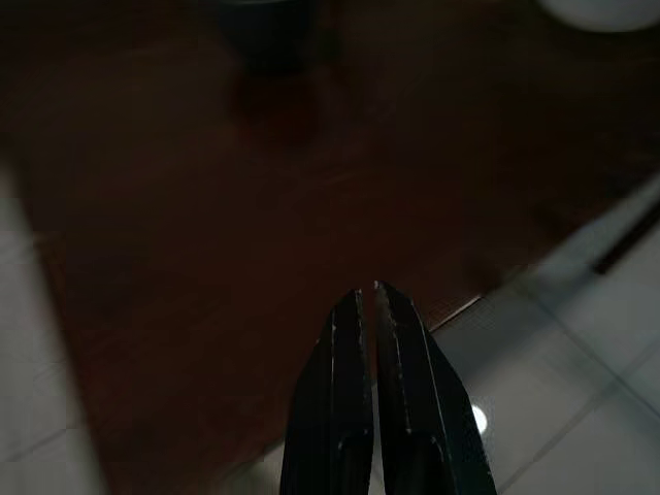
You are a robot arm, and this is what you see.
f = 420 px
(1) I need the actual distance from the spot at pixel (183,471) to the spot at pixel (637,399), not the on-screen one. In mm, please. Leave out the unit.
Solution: 958
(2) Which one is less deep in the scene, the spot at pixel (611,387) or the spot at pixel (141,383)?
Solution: spot at pixel (141,383)
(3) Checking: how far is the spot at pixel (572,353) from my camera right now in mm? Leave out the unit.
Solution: 901
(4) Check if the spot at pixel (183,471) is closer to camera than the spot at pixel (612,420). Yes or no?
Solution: Yes
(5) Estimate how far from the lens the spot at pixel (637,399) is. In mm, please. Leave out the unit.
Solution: 842
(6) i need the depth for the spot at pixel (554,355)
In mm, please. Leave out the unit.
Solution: 901
